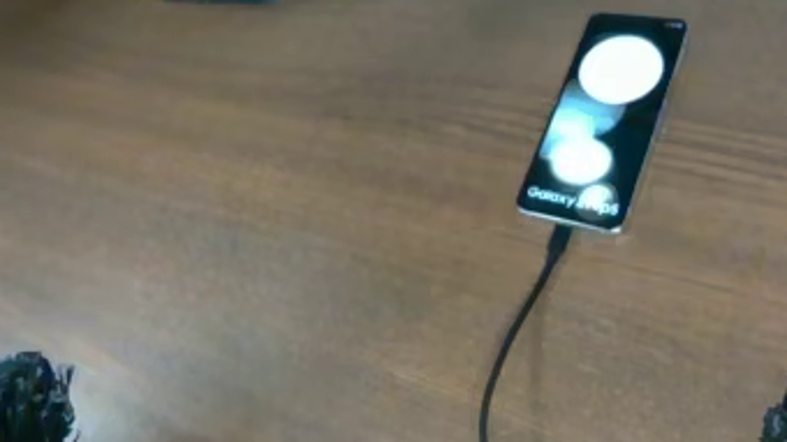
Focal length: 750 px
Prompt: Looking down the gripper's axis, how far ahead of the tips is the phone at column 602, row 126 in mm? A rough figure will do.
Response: About 380 mm

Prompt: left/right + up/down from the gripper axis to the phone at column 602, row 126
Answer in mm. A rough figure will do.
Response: Right by 115 mm and down by 136 mm

